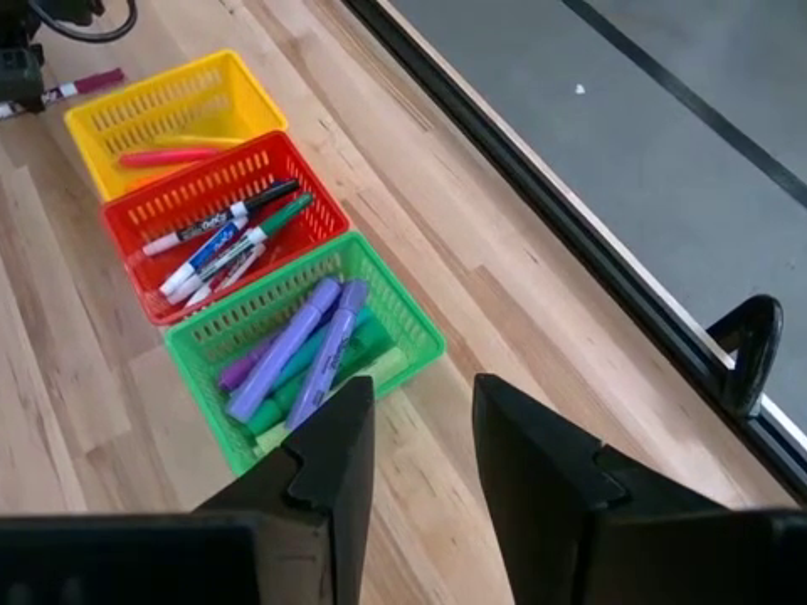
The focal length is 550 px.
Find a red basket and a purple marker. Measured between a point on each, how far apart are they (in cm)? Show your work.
Red basket: pixel (195, 192), depth ≈ 42.8 cm
Purple marker: pixel (249, 397), depth ≈ 35.4 cm
Gap in the image plane ≈ 16.0 cm
Depth gap = 42.8 - 35.4 = 7.4 cm
Total distance = √(gap in the image plane² + depth gap²) = √(16.0² + 7.4²) = 17.6 cm
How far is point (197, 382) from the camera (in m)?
0.342
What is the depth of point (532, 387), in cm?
39.9
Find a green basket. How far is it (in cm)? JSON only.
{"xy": [216, 336], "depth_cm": 37.8}
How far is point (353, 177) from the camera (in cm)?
48.8
